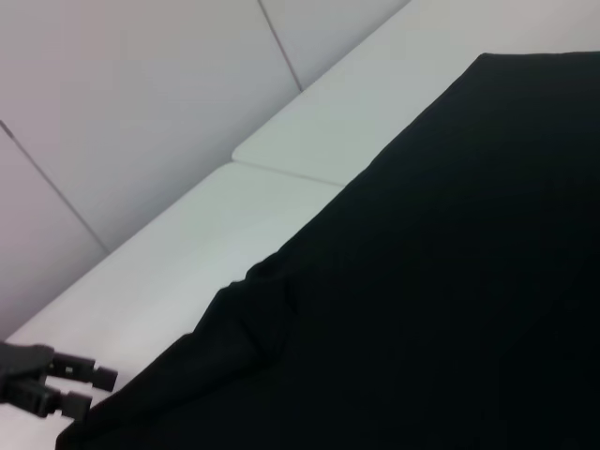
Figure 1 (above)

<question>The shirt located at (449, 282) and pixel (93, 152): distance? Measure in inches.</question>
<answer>21.1 inches</answer>
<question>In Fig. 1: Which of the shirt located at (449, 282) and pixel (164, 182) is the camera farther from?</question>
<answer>pixel (164, 182)</answer>
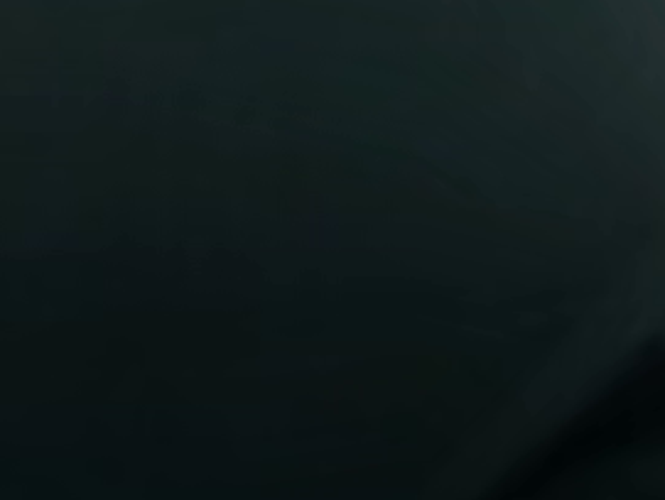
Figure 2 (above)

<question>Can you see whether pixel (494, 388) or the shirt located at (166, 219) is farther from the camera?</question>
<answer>the shirt located at (166, 219)</answer>
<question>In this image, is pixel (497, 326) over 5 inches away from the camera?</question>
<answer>yes</answer>
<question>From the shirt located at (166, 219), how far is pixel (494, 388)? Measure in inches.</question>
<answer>4.1 inches</answer>
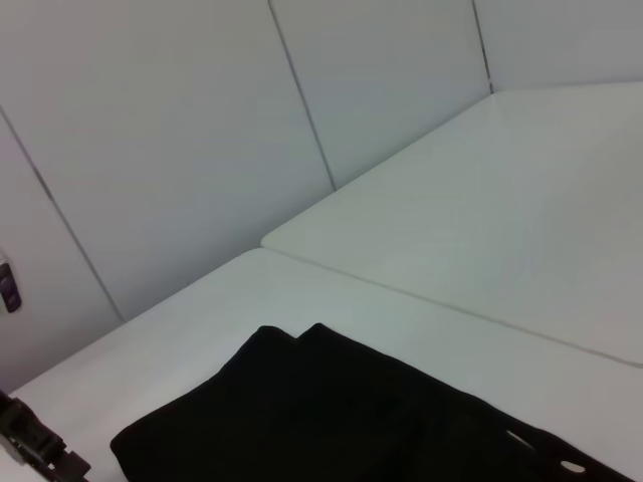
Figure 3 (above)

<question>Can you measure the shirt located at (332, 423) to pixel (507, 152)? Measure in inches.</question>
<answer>21.1 inches</answer>
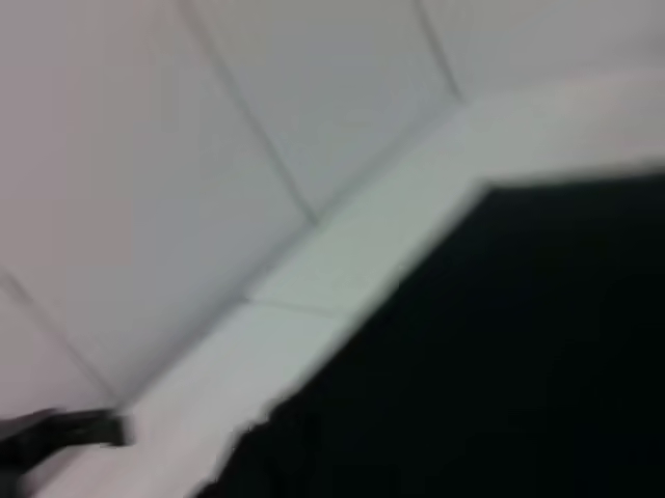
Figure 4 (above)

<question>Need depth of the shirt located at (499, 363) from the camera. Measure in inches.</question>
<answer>21.4 inches</answer>
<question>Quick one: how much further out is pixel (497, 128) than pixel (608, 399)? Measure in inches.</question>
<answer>23.3 inches</answer>
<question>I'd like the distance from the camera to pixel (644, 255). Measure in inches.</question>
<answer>22.5 inches</answer>
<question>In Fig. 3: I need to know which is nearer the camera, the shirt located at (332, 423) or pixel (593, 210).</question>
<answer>the shirt located at (332, 423)</answer>
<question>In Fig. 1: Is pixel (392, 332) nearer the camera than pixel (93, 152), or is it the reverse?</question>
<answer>pixel (392, 332)</answer>
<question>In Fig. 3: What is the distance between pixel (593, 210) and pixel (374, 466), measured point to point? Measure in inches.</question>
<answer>15.1 inches</answer>
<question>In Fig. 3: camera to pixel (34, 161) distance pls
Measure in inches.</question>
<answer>30.4 inches</answer>
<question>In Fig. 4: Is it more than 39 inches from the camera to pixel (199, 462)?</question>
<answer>no</answer>
